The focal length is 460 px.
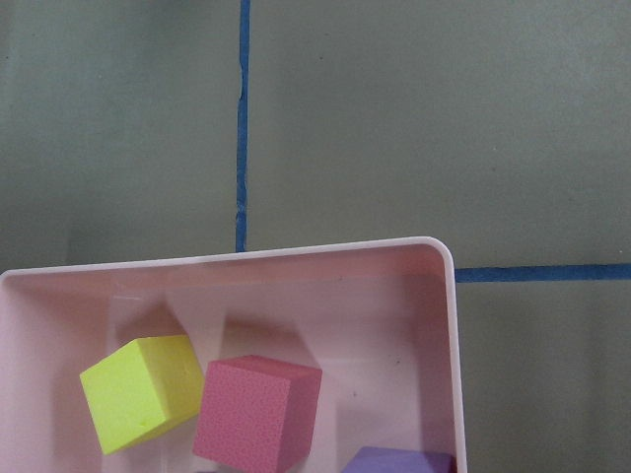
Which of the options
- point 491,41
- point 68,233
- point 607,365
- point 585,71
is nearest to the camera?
point 607,365

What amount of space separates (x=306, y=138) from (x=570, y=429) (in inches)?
11.05

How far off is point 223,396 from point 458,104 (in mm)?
267

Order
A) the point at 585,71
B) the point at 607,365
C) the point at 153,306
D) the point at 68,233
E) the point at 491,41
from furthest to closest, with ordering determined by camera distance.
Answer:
the point at 68,233
the point at 153,306
the point at 491,41
the point at 585,71
the point at 607,365

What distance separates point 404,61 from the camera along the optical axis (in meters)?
0.36

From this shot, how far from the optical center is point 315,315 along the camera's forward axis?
35.2cm

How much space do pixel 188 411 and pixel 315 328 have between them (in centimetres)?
11.3

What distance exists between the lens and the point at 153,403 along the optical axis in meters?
0.32

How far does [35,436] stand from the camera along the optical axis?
35.1 cm

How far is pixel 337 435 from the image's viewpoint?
333mm

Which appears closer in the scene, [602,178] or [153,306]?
[602,178]

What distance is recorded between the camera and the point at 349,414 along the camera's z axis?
0.33 m

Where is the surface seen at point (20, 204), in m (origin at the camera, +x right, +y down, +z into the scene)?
(-0.318, -0.033, 0.488)

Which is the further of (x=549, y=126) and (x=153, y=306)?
(x=153, y=306)

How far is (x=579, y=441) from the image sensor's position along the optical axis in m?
0.28

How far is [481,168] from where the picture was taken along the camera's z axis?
0.33 meters

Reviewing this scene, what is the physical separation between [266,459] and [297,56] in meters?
0.32

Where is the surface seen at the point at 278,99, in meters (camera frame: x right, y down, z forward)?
(-0.033, -0.118, 0.395)

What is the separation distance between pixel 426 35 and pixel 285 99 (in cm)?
12.5

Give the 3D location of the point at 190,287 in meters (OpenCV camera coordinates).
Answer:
(-0.109, 0.045, 0.394)

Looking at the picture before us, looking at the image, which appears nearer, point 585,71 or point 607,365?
point 607,365

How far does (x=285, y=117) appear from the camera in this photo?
39.0cm

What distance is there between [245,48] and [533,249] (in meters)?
0.30
